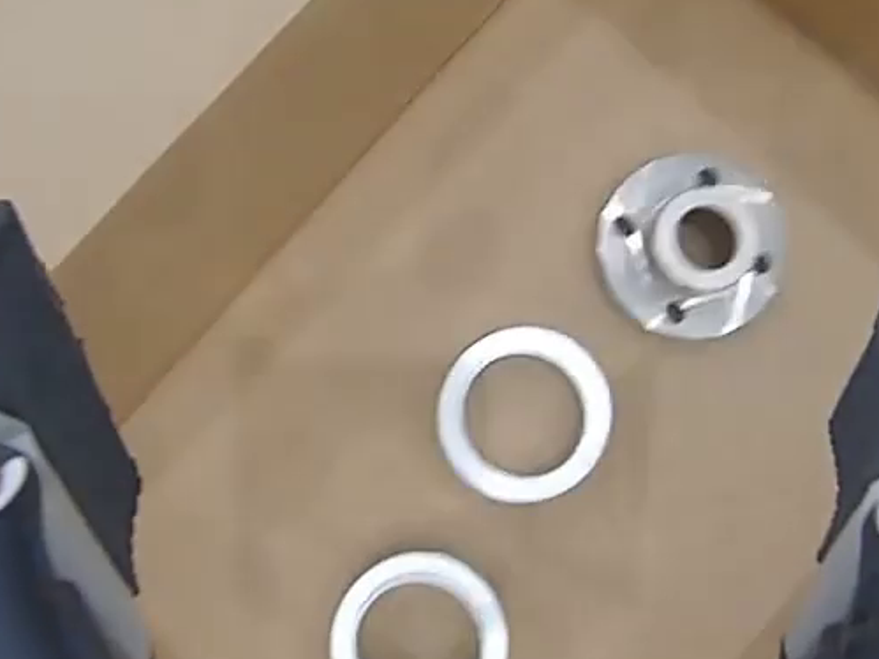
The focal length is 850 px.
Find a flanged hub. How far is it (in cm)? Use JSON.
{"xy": [689, 252], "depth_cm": 24.6}
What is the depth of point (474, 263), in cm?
26.1
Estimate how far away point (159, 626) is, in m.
0.25
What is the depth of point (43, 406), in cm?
9.2
